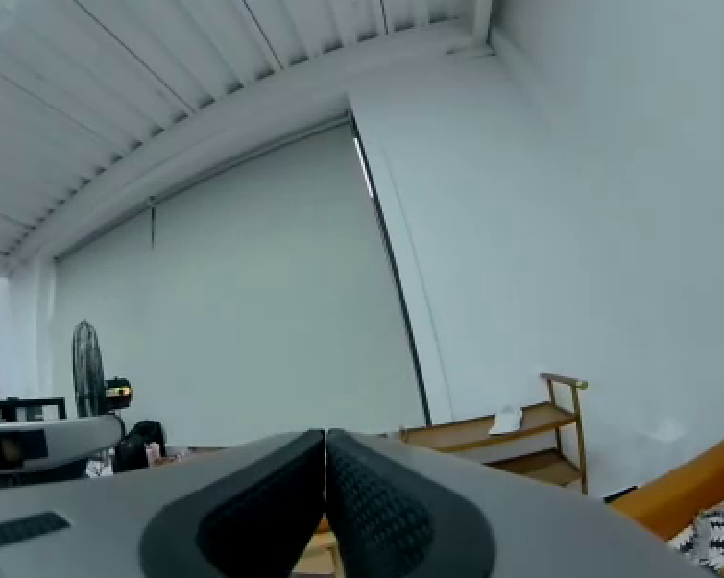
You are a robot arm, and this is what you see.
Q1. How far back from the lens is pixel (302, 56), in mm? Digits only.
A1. 1572

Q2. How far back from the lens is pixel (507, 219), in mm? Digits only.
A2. 1315

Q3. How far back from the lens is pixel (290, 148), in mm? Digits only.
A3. 1814

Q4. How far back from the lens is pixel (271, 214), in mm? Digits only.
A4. 1752

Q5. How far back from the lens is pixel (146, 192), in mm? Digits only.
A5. 1923

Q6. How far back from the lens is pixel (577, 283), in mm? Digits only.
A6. 1200

